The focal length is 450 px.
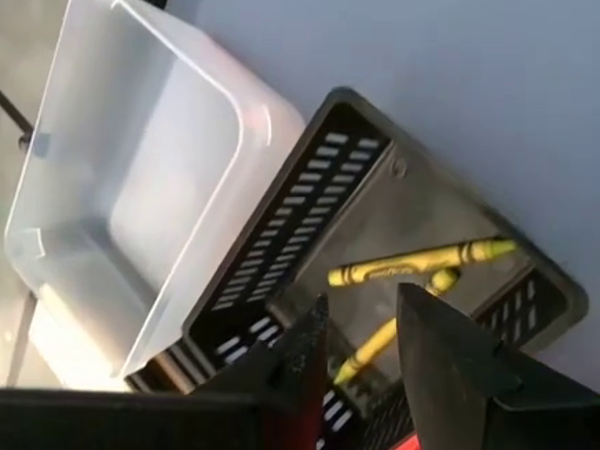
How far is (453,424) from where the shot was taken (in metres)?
0.069

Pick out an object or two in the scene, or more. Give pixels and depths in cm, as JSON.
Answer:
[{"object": "dark slotted bin", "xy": [319, 183], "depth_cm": 20.0}]

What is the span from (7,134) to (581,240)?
2485 mm

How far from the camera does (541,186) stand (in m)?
0.178

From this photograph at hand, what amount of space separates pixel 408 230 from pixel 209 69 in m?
0.116

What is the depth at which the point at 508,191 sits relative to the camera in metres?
0.185

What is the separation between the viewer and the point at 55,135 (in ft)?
0.857

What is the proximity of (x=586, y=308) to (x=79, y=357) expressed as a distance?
0.401 metres

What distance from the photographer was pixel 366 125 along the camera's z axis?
0.613ft

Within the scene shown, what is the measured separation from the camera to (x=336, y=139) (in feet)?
0.599

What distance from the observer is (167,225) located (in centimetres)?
30.4

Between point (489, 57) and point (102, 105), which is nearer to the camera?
point (489, 57)

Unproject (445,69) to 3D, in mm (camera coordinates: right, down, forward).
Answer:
(63, -67, 191)

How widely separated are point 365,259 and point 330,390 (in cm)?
7.8

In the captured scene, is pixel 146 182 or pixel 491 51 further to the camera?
pixel 146 182

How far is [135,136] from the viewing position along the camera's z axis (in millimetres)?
301

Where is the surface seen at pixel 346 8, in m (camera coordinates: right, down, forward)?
(0.022, -0.103, 0.212)

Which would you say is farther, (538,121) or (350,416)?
(350,416)
